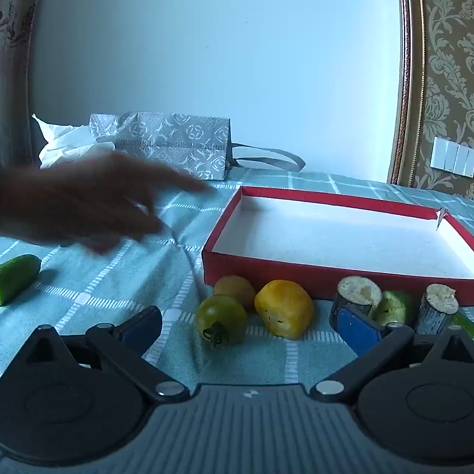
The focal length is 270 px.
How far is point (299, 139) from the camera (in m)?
0.713
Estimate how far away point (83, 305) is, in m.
0.193
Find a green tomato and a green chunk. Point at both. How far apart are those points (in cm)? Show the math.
Green tomato: pixel (220, 318), depth ≈ 16.2 cm
Green chunk: pixel (19, 274), depth ≈ 18.8 cm
Difference in the image plane ≈ 20.1 cm
Depth difference = 18.8 − 16.2 = 2.6 cm
Distance = √(difference in the image plane² + depth difference²) = √(20.1² + 2.6²) = 20.3 cm
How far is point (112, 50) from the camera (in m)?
0.617
